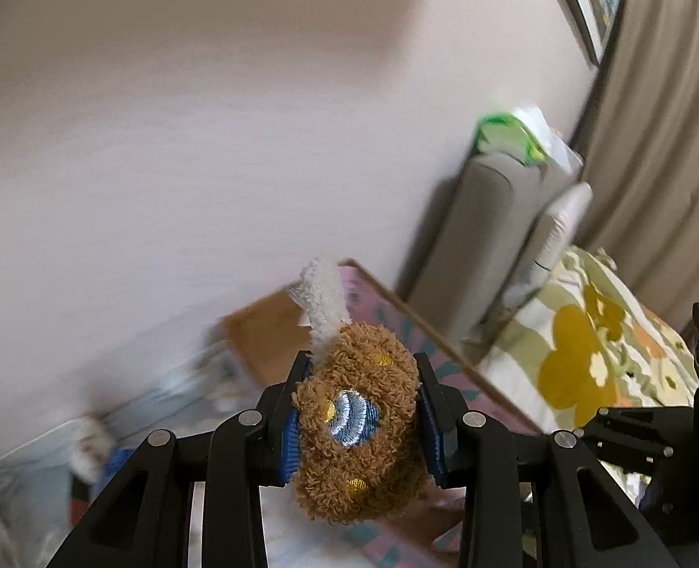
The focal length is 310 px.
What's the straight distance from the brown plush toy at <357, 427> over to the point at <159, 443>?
About 0.059 meters
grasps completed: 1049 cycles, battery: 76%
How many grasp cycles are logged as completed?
1049 cycles are logged as completed.
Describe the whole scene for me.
Black gripper jaws are holding a fuzzy brown plush item with a shiny blue-and-silver patch and yellow spots. Behind it is an open cardboard box with a pink and teal patterned inside, set against a plain pale wall. To the right are a grey padded piece of furniture, floral fabric in yellow, green and white, and a beige curtain.
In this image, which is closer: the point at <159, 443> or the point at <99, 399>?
The point at <159, 443>
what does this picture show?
A robot gripper holds a fuzzy brown plush item in front of an open cardboard box, with floral fabric and a curtain off to the right.
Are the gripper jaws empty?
No, they're holding a fuzzy brown plush item.
